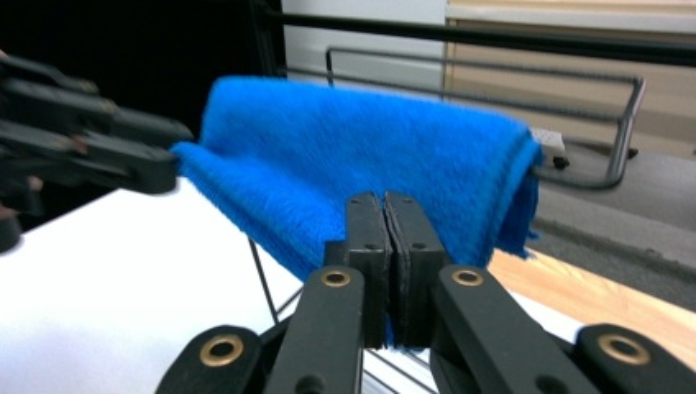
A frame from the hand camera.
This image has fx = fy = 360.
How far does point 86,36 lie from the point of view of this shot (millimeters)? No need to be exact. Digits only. 1151
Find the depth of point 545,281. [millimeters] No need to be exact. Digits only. 417
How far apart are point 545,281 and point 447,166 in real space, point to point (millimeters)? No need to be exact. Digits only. 374
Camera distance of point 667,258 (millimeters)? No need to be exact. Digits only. 1173
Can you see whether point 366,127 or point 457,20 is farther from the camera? point 457,20
